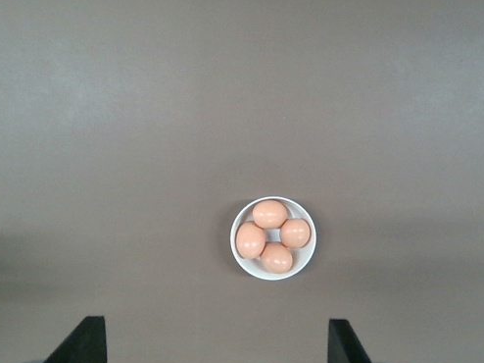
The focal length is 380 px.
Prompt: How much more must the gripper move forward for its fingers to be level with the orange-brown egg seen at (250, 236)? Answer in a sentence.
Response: In the pointing direction, the distance still to close between the jaws and the orange-brown egg seen at (250, 236) is 37.0 cm.

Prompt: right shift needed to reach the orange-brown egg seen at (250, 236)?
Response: yes

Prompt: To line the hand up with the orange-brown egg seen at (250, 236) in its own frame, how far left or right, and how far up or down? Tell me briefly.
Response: Move 2.1 cm right and 5.1 cm down.

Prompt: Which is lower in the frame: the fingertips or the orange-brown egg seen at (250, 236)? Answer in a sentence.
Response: The fingertips are lower in the frame.

